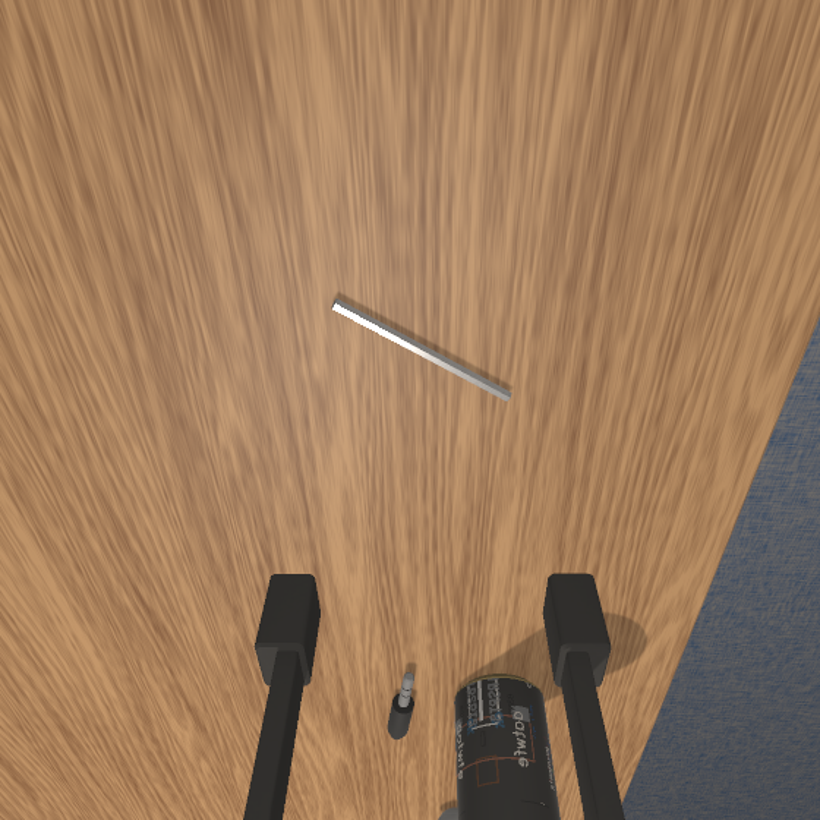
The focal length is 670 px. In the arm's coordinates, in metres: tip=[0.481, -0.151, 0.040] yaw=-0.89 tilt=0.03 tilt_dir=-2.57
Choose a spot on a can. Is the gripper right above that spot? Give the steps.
Can: pixel (502, 751)
Where the gripper would land: (430, 257)
Offset right in the image ≈ 0.036 m
Offset up in the image ≈ -0.259 m
Image right, in the arm's axes = (cos(yaw), sin(yaw)) = (cos(-0.89), sin(-0.89)) = (0.629, -0.777)
Image up, in the arm's axes = (-sin(yaw), cos(yaw)) = (0.777, 0.629)
Move = offset right × image right + offset up × image up = 0.036 × (0.629, -0.777) + (-0.259) × (0.777, 0.629) = (-0.179, -0.191) m
New position = tip + move = (0.481, -0.151) + (-0.179, -0.191) = (0.302, -0.342) m
Distance to move = √((-0.179)² + (-0.191)²) = 0.262 m
Lined up (within 0.02 m)? 0.262 ≥ 0.02, so no
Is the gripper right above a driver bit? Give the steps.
Driver bit: pixel (419, 349)
Where the gripper would land: (430, 257)
Offset right in the image ≈ -0.003 m
Offset up in the image ≈ -0.034 m
Image right, in the arm's axes = (cos(yaw), sin(yaw)) = (cos(-0.89), sin(-0.89)) = (0.629, -0.777)
Image up, in the arm's axes = (-sin(yaw), cos(yaw)) = (0.777, 0.629)
Move = offset right × image right + offset up × image up = -0.003 × (0.629, -0.777) + (-0.034) × (0.777, 0.629) = (-0.028, -0.019) m
New position = tip + move = (0.481, -0.151) + (-0.028, -0.019) = (0.453, -0.170) m
Distance to move = √((-0.028)² + (-0.019)²) = 0.034 m
Lined up (within 0.02 m)? 0.034 ≥ 0.02, so no
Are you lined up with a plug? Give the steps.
Plug: pixel (401, 709)
Where the gripper would land: (430, 257)
Offset right in the image ≈ -0.018 m
Offset up in the image ≈ -0.284 m
Image right, in the arm's axes = (cos(yaw), sin(yaw)) = (cos(-0.89), sin(-0.89)) = (0.629, -0.777)
Image up, in the arm's axes = (-sin(yaw), cos(yaw)) = (0.777, 0.629)
Move = offset right × image right + offset up × image up = -0.018 × (0.629, -0.777) + (-0.284) × (0.777, 0.629) = (-0.232, -0.165) m
New position = tip + move = (0.481, -0.151) + (-0.232, -0.165) = (0.249, -0.316) m
Distance to move = √((-0.232)² + (-0.165)²) = 0.285 m
Lined up (within 0.02 m)? 0.285 ≥ 0.02, so no
